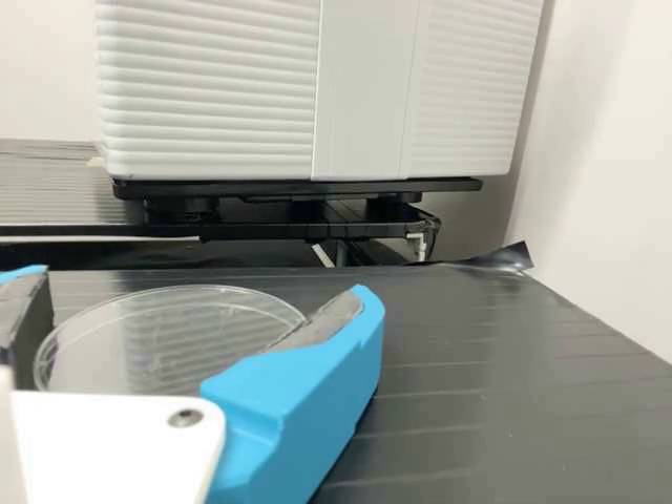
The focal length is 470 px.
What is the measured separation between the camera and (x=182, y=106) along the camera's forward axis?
28.2cm

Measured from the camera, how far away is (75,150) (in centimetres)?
71.9

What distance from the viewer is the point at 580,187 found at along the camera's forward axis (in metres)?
0.396

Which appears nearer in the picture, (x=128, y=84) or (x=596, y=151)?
(x=128, y=84)

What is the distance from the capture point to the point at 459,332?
0.206 metres

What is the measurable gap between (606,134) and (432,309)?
24.8 centimetres

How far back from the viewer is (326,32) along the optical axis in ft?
0.994

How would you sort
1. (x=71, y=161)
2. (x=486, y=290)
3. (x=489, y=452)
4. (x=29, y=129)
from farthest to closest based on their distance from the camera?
(x=29, y=129) → (x=71, y=161) → (x=486, y=290) → (x=489, y=452)

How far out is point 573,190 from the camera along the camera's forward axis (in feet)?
1.317

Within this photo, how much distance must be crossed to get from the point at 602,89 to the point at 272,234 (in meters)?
0.281

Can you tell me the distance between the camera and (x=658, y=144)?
0.336 meters

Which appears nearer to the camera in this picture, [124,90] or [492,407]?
[492,407]

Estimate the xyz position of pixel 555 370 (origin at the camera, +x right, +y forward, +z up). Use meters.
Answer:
(0.084, 0.181, -0.045)

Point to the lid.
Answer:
[173,342]

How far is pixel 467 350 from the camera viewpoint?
191 millimetres

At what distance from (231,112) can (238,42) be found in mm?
41

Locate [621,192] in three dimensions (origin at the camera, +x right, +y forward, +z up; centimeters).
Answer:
(21.9, 36.5, 4.5)

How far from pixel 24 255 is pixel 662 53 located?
18.50 inches
